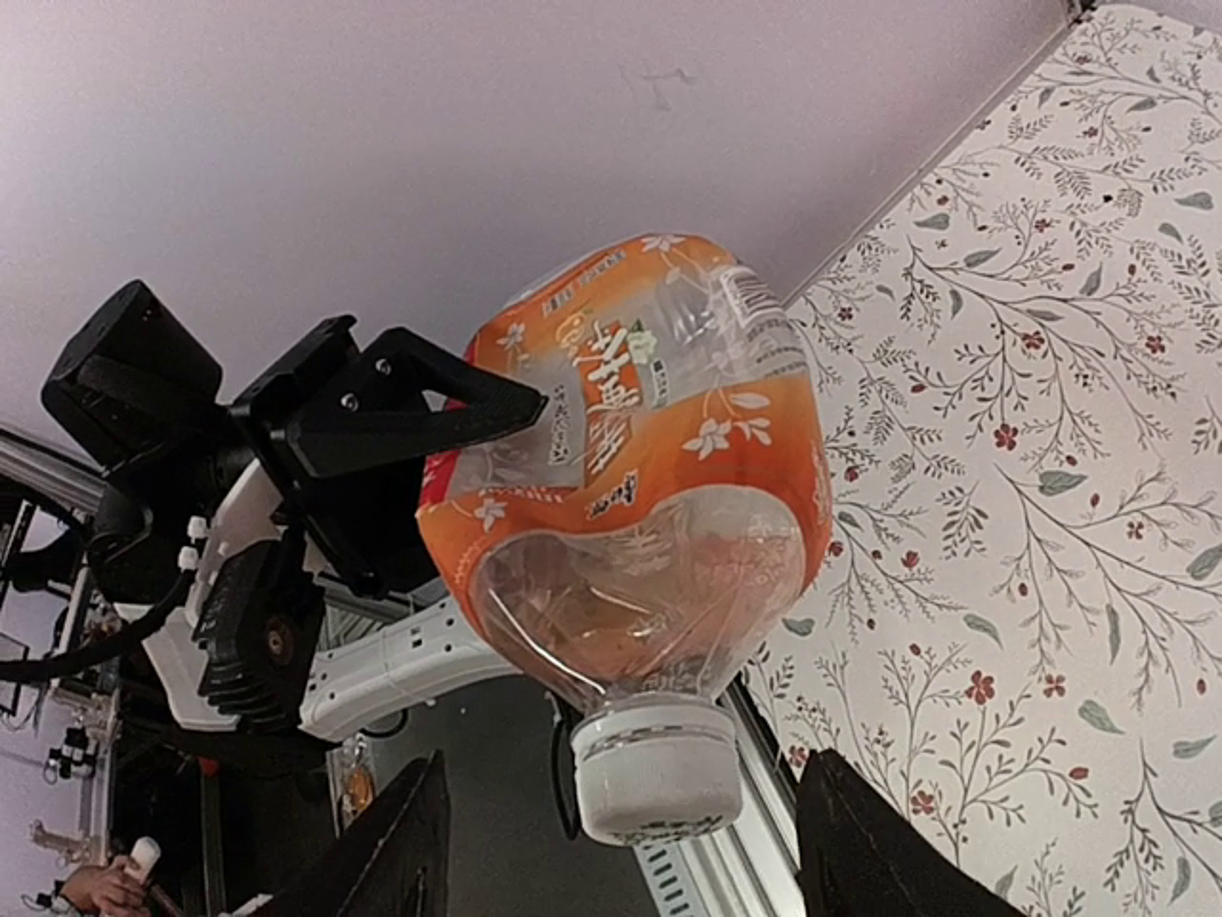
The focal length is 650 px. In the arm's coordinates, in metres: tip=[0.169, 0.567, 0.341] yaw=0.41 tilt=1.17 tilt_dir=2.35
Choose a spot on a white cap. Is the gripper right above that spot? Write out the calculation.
White cap: at (659, 778)
Spot straight below the gripper: (647, 790)
Error right in the image ≈ 0.002 m
Error up in the image ≈ 0.002 m
Image right, in the arm's axes = (cos(yaw), sin(yaw)) = (cos(0.41), sin(0.41)) = (0.917, 0.399)
Image up, in the arm's axes = (-sin(yaw), cos(yaw)) = (-0.399, 0.917)
Move = error right · image right + error up · image up = 0.002 · (0.917, 0.399) + 0.002 · (-0.399, 0.917) = (0.001, 0.003) m
Goal = tip + move = (0.169, 0.567) + (0.001, 0.003) = (0.170, 0.570) m
Distance to move = √(0.001² + 0.003²) = 0.003 m
Lined up (within 0.02 m)? 0.003 < 0.02, so yes
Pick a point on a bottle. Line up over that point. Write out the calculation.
Bottle: at (625, 543)
Spot straight below the gripper: (647, 790)
Error right in the image ≈ -0.008 m
Error up in the image ≈ 0.050 m
Image right, in the arm's axes = (cos(yaw), sin(yaw)) = (cos(0.41), sin(0.41)) = (0.917, 0.399)
Image up, in the arm's axes = (-sin(yaw), cos(yaw)) = (-0.399, 0.917)
Move = error right · image right + error up · image up = -0.008 · (0.917, 0.399) + 0.050 · (-0.399, 0.917) = (-0.027, 0.043) m
Goal = tip + move = (0.169, 0.567) + (-0.027, 0.043) = (0.142, 0.610) m
Distance to move = √((-0.027)² + 0.043²) = 0.051 m
Lined up before the move (within 0.02 m)? 0.051 ≥ 0.02, so no
